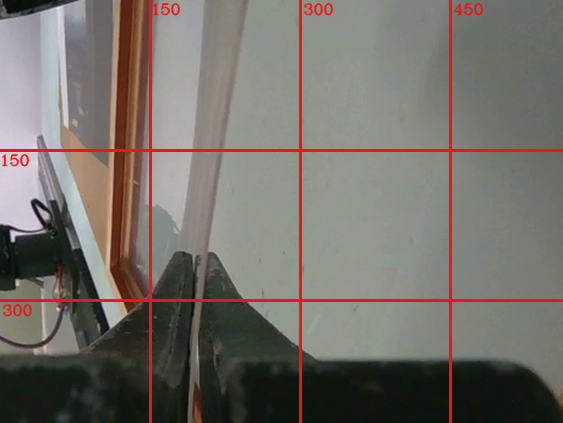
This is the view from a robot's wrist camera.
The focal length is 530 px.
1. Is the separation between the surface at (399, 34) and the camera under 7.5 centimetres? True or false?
False
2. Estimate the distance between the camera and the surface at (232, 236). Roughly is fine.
It's about 25 centimetres away.
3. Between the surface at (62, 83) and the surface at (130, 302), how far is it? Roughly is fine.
Around 36 centimetres, point to point.
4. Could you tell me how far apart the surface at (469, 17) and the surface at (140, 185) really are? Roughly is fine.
About 28 centimetres, straight-line.
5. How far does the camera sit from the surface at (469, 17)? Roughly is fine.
Estimated at 13 centimetres.
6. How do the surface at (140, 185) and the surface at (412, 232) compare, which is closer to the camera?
The surface at (412, 232), it seems.
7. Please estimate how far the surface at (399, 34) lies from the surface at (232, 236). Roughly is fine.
13 centimetres or so.
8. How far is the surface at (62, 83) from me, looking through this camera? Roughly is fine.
About 62 centimetres.
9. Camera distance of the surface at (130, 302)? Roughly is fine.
The camera is 40 centimetres from the surface at (130, 302).
